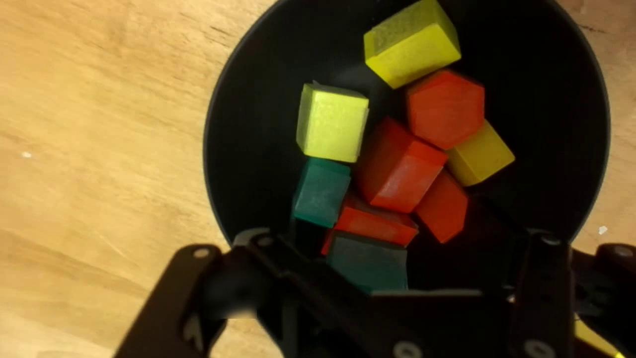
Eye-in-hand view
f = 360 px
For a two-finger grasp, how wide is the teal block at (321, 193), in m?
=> 0.025
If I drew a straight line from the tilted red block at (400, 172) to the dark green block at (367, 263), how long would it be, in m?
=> 0.049
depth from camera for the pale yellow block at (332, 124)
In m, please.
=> 0.184
